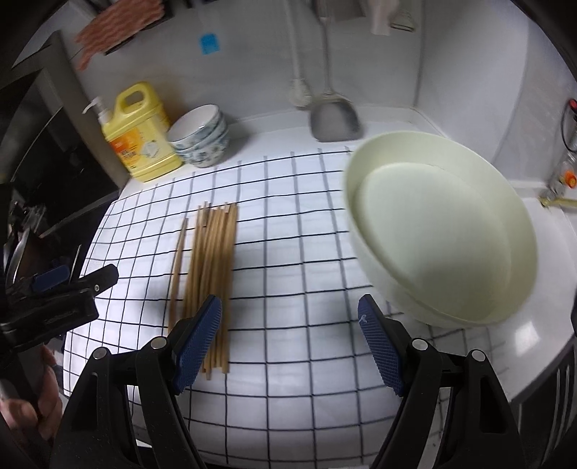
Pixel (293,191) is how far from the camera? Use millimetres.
about 333 millimetres

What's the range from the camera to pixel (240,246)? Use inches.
about 11.6 inches

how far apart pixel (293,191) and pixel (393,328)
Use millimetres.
about 280 millimetres

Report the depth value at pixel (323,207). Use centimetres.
about 30.9 centimetres

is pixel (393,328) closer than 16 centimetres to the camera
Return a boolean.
true

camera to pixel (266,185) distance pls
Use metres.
about 0.346 metres

